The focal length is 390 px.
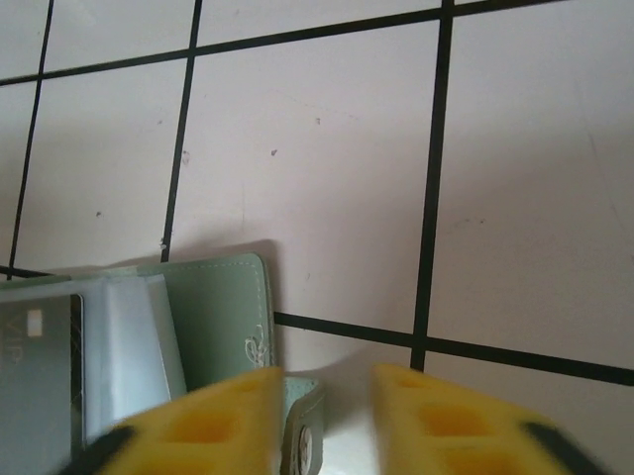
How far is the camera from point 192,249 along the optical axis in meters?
0.149

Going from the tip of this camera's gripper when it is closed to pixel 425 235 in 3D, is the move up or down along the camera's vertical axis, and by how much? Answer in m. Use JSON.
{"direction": "up", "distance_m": 0.036}

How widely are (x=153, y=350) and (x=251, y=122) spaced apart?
8.9 centimetres

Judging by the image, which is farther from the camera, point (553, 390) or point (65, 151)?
point (65, 151)

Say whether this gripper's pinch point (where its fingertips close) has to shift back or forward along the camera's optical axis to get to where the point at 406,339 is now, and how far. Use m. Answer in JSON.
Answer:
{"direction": "forward", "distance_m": 0.021}

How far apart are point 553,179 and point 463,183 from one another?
2.3 cm

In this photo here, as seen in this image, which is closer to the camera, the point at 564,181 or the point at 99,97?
the point at 564,181

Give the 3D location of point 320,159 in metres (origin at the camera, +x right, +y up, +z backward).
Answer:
(0.001, 0.027, -0.131)

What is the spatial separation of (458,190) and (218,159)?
8.7cm

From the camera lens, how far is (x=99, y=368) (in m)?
0.149

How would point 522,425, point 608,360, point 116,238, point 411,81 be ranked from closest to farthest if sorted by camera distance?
point 522,425 < point 608,360 < point 411,81 < point 116,238

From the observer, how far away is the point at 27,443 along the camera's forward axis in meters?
0.163

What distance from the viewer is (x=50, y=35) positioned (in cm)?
19.9

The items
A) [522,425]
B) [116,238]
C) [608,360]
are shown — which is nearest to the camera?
[522,425]

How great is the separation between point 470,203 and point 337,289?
47 millimetres

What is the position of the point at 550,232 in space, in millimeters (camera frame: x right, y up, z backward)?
(62, 3, -102)

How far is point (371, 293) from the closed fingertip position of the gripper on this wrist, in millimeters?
36

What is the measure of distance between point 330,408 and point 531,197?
8.5 centimetres

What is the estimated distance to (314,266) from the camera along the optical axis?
12.8cm

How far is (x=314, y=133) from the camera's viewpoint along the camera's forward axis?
13.3 centimetres

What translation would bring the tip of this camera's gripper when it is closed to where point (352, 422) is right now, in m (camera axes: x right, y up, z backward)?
(0.009, -0.020, -0.025)

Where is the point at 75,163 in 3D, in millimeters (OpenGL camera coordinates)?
(-112, 36, -181)

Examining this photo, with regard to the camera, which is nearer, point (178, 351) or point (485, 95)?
point (485, 95)

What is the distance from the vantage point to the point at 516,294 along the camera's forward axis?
0.104 metres

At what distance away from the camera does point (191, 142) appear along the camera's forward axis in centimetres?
15.4

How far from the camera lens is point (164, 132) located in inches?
6.31

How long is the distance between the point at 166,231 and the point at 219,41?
0.078 meters
